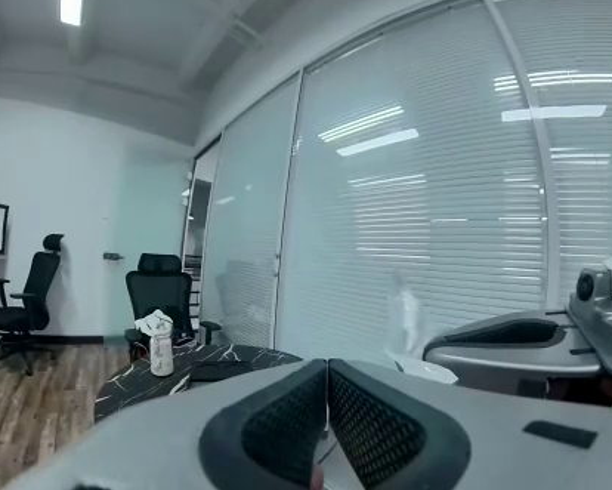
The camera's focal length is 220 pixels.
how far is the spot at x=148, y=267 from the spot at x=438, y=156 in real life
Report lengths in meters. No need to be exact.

1.98

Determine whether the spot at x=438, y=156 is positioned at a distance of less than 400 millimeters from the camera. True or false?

False

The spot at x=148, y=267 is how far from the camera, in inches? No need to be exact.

62

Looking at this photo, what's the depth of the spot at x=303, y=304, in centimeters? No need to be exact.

101

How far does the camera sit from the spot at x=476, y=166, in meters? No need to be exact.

0.57

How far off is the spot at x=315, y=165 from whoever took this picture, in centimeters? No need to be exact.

106

